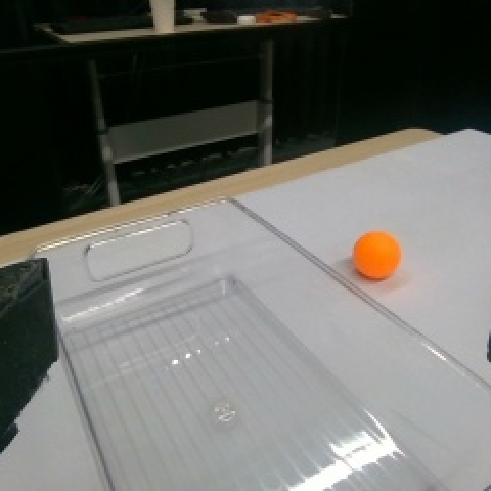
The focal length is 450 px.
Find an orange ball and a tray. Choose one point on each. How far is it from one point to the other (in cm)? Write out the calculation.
Orange ball: pixel (375, 248), depth ≈ 37.4 cm
Tray: pixel (256, 383), depth ≈ 29.7 cm
Gap in the image plane ≈ 13.7 cm
Depth gap = 37.4 − 29.7 = 7.7 cm
Distance = √(gap in the image plane² + depth gap²) = √(13.7² + 7.7²) = 15.7 cm
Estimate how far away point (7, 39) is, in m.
1.20
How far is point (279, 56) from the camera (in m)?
2.24
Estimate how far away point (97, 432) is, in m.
0.27
